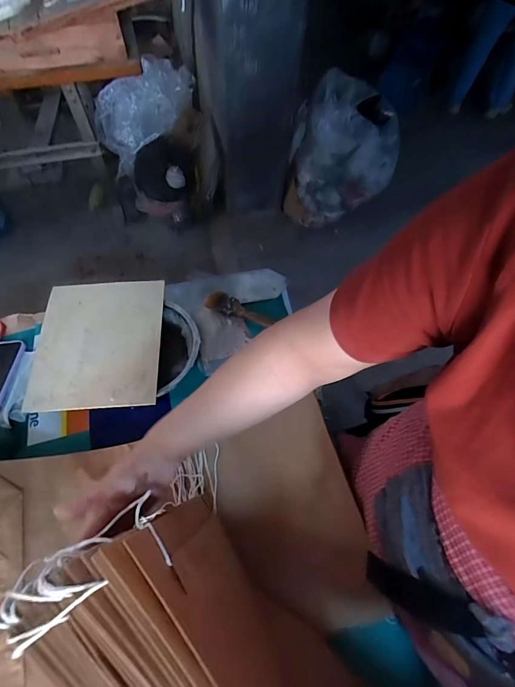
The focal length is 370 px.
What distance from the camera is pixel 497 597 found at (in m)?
0.291

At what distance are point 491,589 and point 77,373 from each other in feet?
2.213

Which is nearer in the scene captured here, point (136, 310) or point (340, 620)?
point (340, 620)

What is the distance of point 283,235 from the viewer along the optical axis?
1852 millimetres

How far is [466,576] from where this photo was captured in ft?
1.046

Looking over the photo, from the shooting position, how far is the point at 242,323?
2.516 ft

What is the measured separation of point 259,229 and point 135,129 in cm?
83.3

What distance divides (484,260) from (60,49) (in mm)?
1760

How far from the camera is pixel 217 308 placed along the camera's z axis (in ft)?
2.566

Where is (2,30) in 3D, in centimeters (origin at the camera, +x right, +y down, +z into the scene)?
(-83.8, -102.7, 121.0)

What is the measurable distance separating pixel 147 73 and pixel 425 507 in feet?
7.319

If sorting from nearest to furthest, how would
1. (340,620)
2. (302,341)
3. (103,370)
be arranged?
(302,341), (340,620), (103,370)

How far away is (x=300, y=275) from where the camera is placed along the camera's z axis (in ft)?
5.342

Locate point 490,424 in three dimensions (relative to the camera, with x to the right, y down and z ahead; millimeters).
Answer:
(153, 53, 242)

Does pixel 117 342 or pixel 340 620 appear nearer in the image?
pixel 340 620

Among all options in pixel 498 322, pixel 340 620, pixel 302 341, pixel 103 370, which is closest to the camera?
pixel 498 322

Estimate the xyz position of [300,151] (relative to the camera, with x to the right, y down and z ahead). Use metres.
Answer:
(0.185, -0.819, 1.575)

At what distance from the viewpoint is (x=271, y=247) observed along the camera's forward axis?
1.874m

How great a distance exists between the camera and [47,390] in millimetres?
682

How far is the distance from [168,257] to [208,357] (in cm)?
132.9

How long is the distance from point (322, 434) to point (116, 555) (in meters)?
0.396

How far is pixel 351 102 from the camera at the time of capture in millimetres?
1524
